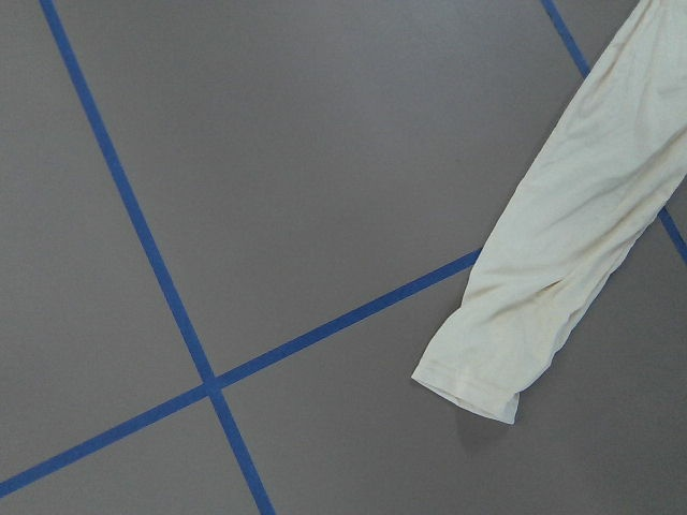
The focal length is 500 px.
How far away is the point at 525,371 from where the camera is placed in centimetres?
38.3

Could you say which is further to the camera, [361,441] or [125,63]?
[125,63]

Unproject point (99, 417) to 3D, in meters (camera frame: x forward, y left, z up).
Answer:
(0.366, 0.180, -0.116)

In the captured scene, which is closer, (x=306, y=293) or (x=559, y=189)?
(x=306, y=293)

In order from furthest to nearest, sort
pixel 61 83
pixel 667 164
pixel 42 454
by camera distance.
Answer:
pixel 667 164 → pixel 61 83 → pixel 42 454

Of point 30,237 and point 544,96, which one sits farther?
point 544,96

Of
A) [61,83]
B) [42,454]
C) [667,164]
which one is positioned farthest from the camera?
[667,164]

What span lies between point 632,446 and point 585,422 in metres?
0.043

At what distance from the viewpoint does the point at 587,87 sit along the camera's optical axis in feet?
1.413

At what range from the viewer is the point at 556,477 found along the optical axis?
38.7cm

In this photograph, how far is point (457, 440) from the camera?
385 mm

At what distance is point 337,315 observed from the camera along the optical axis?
0.391 m

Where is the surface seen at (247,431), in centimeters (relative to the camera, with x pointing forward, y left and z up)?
(37.4, 7.2, -12.8)

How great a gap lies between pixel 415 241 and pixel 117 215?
0.772 feet

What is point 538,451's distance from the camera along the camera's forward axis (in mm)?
389

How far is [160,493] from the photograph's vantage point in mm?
363

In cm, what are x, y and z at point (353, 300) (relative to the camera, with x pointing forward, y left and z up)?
(39.3, -0.8, -3.2)

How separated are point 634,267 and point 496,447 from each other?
7.45 inches

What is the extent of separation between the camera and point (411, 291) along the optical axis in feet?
1.306

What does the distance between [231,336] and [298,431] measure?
0.089 meters

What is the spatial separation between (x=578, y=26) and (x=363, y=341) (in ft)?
1.111

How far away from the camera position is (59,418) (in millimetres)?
364

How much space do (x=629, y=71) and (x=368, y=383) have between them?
0.355 meters
